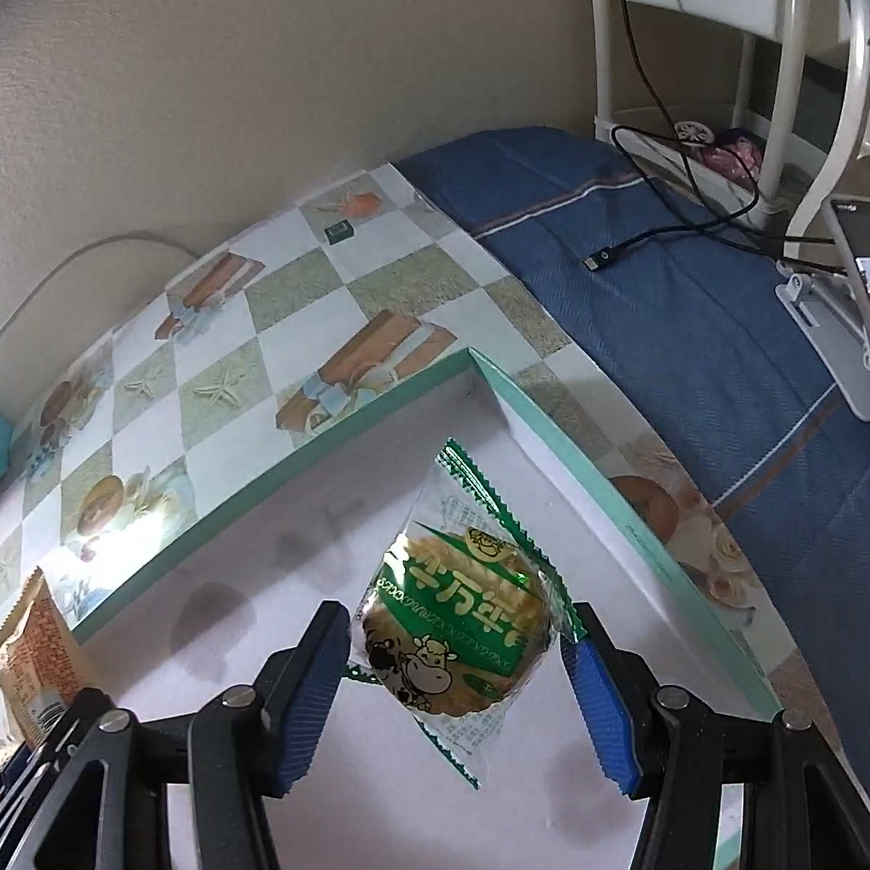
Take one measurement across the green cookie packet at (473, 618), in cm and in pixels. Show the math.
Actual size ≈ 4.8 cm
Endpoints: (383, 558), (537, 662)
Size in pixels = sqrt((537 - 383)^2 + (662 - 558)^2) = 186 px
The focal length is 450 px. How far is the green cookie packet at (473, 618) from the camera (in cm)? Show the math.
Distance from the camera = focal length * actual size / size in pixels = 450 * 4.8 / 186 = 11.6 cm
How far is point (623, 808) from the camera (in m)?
0.130
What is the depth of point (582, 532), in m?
0.178
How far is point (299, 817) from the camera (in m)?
0.145
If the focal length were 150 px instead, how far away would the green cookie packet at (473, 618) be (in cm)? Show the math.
Distance from the camera = focal length * actual size / size in pixels = 150 * 4.8 / 186 = 3.9 cm
